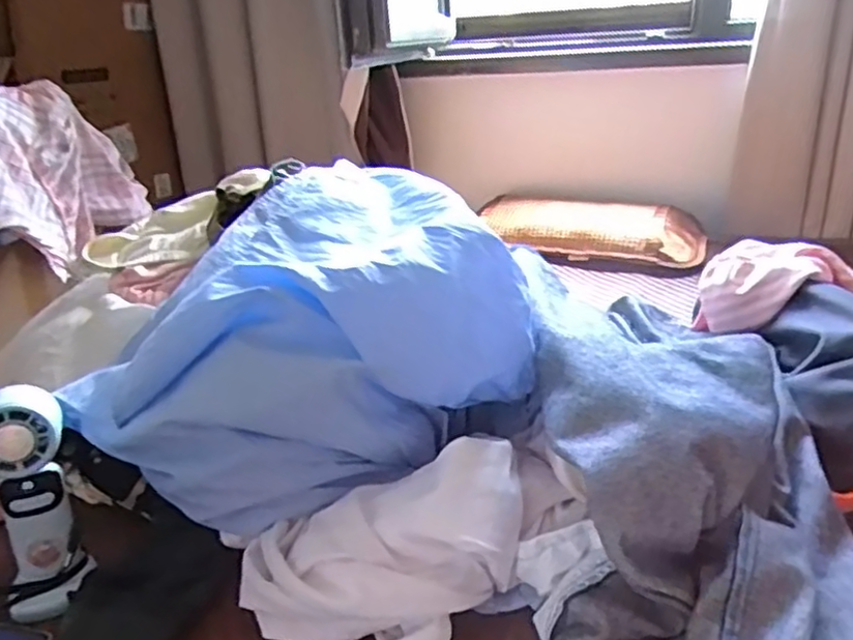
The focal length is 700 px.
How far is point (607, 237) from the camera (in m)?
1.206
